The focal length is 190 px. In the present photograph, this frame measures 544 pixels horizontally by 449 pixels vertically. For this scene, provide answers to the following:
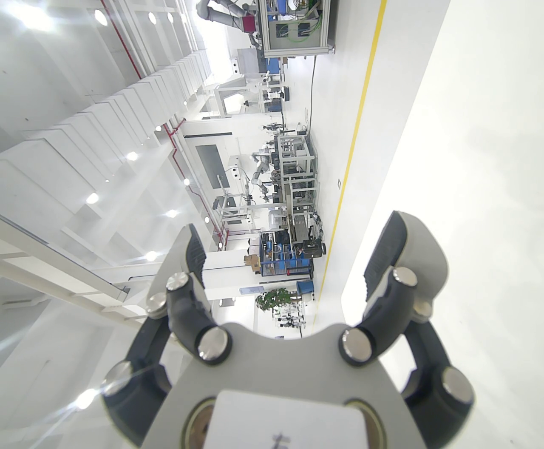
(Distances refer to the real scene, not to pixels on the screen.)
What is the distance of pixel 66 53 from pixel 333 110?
4.47 metres

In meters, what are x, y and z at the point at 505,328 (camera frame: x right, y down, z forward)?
(0.231, 0.126, 0.200)

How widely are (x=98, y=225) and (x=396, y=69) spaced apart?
18.302 feet

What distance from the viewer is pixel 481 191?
0.21 metres

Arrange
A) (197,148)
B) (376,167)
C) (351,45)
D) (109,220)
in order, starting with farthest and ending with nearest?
(197,148) > (109,220) > (351,45) > (376,167)

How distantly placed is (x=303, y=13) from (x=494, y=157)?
125.93 inches

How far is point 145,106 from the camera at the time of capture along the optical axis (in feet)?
13.27

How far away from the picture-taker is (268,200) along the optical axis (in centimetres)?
461.9

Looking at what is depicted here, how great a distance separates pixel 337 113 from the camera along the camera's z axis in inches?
103.22

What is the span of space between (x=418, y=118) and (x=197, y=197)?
298.39 inches

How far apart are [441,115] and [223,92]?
757.6cm

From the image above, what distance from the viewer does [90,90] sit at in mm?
3505

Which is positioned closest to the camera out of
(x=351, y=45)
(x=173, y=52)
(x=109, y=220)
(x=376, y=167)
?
(x=376, y=167)

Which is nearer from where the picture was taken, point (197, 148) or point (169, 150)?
point (169, 150)

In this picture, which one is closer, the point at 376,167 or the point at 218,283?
the point at 376,167

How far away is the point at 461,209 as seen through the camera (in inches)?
9.36

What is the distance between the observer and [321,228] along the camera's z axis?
4.32m

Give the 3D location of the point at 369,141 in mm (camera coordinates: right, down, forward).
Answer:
(807, -674, 1863)

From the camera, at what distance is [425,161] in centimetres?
28.5

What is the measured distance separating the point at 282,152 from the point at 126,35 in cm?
394.5

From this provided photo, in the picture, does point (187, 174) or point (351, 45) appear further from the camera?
point (187, 174)

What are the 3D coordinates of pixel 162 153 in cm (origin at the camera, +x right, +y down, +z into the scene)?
(-352.9, -157.5, 527.9)

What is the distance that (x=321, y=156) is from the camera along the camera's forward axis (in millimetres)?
3652
